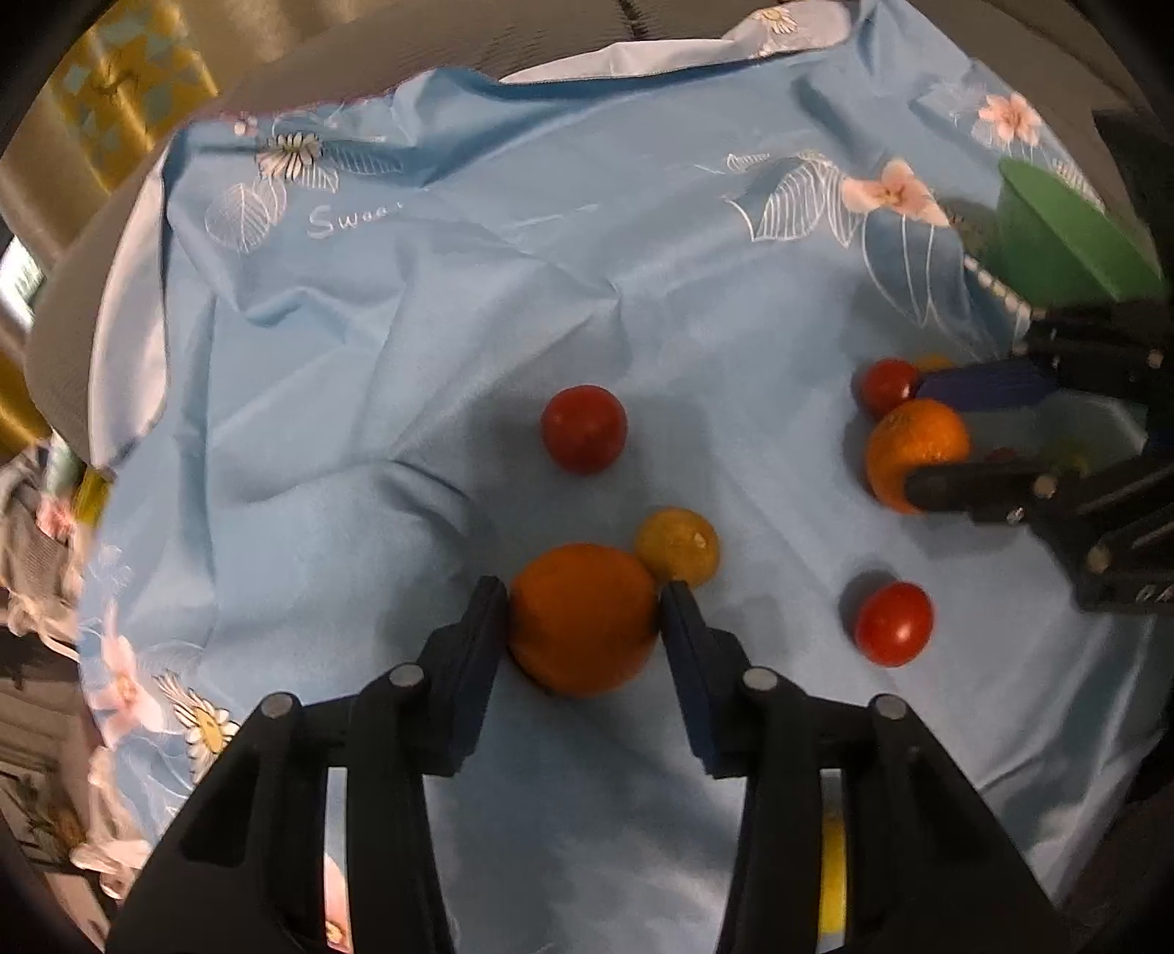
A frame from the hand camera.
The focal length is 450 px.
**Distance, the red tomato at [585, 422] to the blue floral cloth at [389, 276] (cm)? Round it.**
17 cm.

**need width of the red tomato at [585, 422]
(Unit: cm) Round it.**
3 cm.

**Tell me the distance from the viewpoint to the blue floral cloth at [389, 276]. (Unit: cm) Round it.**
23 cm.

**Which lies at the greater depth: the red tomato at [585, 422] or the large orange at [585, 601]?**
The red tomato.

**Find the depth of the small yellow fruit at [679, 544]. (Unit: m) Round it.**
0.13 m.

